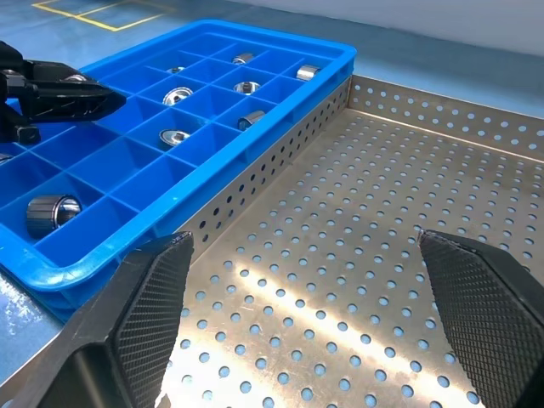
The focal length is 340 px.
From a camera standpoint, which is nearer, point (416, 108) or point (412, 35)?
point (416, 108)

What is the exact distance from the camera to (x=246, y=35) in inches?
17.68

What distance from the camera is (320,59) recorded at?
1.353 ft

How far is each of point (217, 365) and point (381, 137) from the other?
11.71 inches

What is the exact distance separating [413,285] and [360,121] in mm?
225

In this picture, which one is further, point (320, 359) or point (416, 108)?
point (416, 108)

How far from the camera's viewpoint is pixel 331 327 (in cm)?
22.7

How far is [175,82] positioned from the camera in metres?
0.384

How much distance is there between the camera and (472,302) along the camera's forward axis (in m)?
0.076

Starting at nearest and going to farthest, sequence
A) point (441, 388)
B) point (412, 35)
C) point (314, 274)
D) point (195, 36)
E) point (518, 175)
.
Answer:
point (441, 388) → point (314, 274) → point (518, 175) → point (195, 36) → point (412, 35)

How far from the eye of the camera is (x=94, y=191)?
25.8 centimetres

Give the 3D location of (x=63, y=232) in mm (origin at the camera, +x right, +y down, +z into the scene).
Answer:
(-131, 21, 219)

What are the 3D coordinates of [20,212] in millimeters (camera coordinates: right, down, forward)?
(-177, 9, 245)

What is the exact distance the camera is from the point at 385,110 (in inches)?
16.06

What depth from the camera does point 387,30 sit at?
0.646 metres

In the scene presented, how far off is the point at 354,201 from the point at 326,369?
0.154 m

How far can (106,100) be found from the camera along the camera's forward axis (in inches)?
10.89

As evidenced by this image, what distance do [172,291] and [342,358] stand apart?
0.167 metres

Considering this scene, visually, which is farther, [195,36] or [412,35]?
[412,35]

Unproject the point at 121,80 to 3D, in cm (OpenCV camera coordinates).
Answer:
(-16.3, -13.7, 38.4)

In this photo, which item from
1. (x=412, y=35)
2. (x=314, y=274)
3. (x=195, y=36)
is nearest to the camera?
(x=314, y=274)

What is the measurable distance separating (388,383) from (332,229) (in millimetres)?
125

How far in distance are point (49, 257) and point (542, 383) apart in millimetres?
244
